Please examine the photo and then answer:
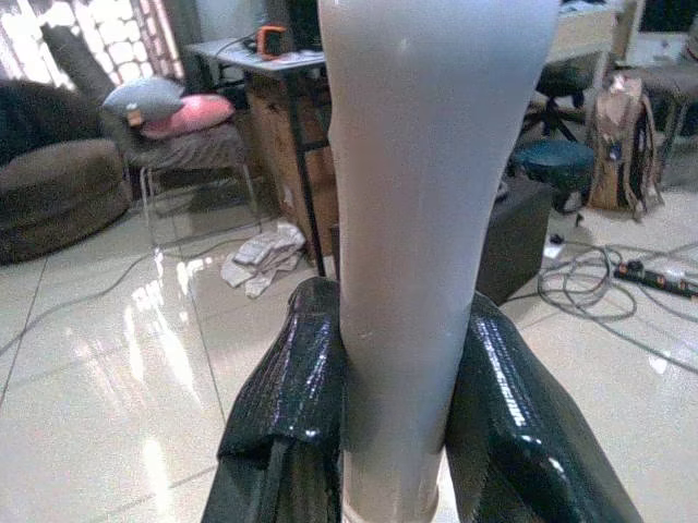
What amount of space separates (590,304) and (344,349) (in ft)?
4.22

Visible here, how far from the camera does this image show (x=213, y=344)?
122.5 cm

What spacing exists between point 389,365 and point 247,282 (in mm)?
1427

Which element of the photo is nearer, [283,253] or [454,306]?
[454,306]

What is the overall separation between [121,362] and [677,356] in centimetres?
139.0

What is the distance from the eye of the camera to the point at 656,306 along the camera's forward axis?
1150mm

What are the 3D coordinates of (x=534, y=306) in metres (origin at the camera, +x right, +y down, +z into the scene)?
(0.491, 0.121, 1.203)

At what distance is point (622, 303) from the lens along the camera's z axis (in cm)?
117.6

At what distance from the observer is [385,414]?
7.3 centimetres

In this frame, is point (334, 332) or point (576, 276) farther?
point (576, 276)

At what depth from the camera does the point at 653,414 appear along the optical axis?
0.90m

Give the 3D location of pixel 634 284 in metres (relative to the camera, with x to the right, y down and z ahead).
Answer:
(0.780, 0.063, 1.230)

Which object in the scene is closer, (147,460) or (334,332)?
(334,332)

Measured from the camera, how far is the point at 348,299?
68 millimetres

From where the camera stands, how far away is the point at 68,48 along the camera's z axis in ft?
4.48

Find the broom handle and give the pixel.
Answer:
[431, 218]

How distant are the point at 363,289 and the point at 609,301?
4.336 feet

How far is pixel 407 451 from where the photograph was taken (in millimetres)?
80
